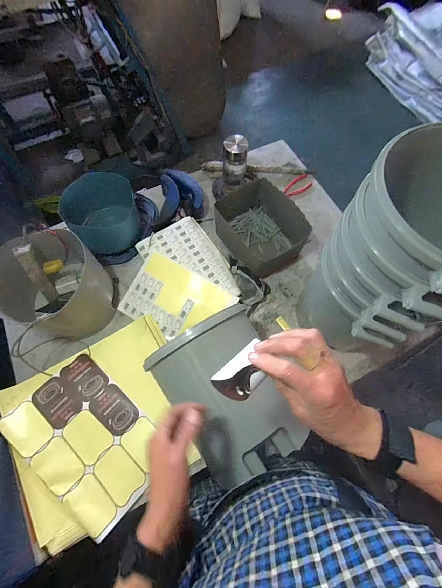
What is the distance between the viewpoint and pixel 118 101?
1.740 meters

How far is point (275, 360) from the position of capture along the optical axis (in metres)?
0.260

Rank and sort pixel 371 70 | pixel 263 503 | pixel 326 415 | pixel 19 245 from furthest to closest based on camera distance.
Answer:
pixel 371 70, pixel 19 245, pixel 263 503, pixel 326 415

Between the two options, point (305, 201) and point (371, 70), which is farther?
point (371, 70)

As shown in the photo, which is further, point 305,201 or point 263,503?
point 305,201

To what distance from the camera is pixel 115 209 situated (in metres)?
0.800

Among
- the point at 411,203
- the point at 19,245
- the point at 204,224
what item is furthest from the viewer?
the point at 204,224

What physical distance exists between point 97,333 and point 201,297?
287mm

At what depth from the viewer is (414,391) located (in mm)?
1126

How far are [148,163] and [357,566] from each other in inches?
73.22

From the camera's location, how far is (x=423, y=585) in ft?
0.558

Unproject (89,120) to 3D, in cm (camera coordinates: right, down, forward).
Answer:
(-71.7, -94.8, 149.0)

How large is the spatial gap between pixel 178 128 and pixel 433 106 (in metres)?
1.699

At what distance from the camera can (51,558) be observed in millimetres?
540

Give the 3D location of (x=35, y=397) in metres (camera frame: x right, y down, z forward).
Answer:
(-0.425, 0.238, 0.627)

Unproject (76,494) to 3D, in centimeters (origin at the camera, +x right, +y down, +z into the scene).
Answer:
(-30.3, 42.2, 57.4)

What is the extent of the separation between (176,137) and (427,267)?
1.633 meters

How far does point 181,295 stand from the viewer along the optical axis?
28.53 inches

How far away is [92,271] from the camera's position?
2.063 feet

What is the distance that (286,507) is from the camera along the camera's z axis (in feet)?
1.093

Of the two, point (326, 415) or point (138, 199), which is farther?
point (138, 199)

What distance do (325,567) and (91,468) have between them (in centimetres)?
55.2

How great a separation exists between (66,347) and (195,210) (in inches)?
20.65
